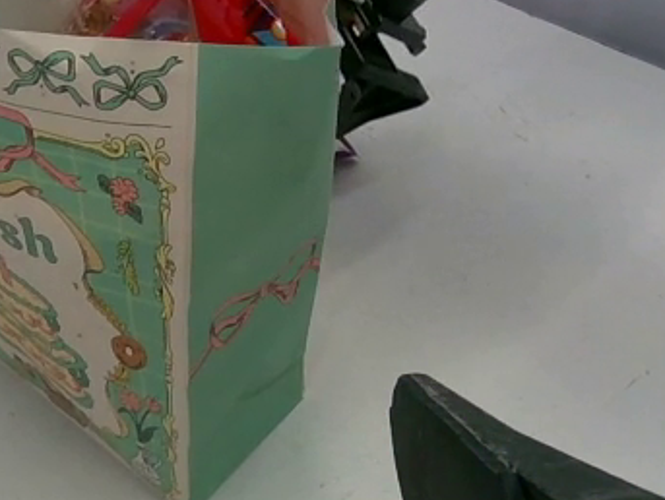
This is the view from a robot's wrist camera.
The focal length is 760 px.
Input: The spot at x=20, y=148 is it farther from camera than the bag at x=185, y=394?
[1] No
[2] Yes
Output: 1
Input: Estimate how far from the lens the spot at x=474, y=146 is.
[1] 68.1 centimetres
[2] 35.0 centimetres
[3] 132.7 centimetres
Output: 1
Input: checking depth order, the spot at x=53, y=126 or the spot at x=615, y=175 nearer the camera?
[1] the spot at x=615, y=175
[2] the spot at x=53, y=126
Output: 2
Input: 24 centimetres: is the spot at x=316, y=144 farther than that from the camera?
[1] No
[2] Yes
Output: 2
Input: distance the spot at x=216, y=481 and the bag at x=185, y=394
[1] 5.5 centimetres
[2] 17.9 centimetres
[3] 9.9 centimetres
[4] 3.1 centimetres
Output: 3
